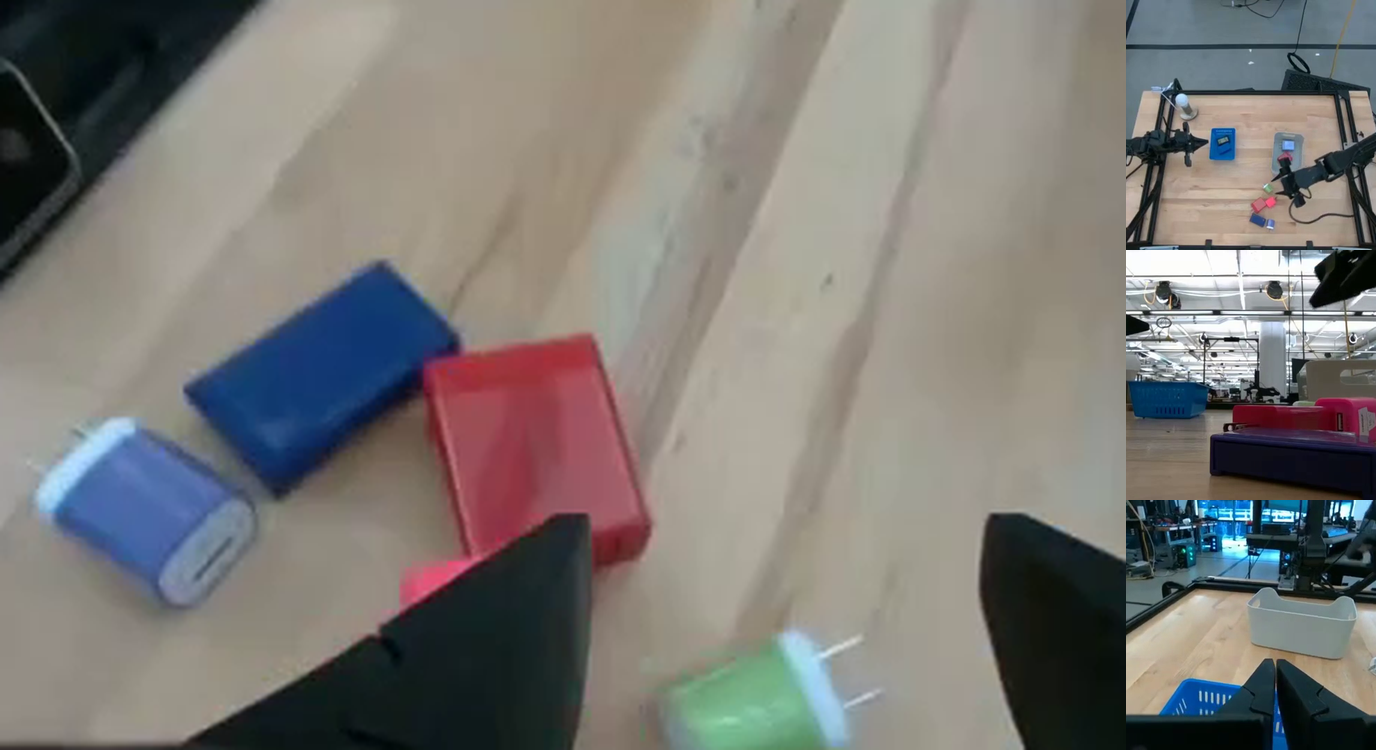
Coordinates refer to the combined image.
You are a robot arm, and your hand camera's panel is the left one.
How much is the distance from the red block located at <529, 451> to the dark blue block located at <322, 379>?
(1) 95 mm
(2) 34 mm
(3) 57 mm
(3) 57 mm
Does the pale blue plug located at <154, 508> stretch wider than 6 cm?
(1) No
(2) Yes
(1) No
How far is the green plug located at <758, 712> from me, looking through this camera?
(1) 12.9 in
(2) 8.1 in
(2) 8.1 in
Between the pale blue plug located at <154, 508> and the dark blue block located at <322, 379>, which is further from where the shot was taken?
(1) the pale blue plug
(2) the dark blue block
(2) the dark blue block
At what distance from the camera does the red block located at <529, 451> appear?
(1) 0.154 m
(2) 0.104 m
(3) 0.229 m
(3) 0.229 m
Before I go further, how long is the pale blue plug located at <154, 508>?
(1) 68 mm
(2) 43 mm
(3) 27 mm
(2) 43 mm
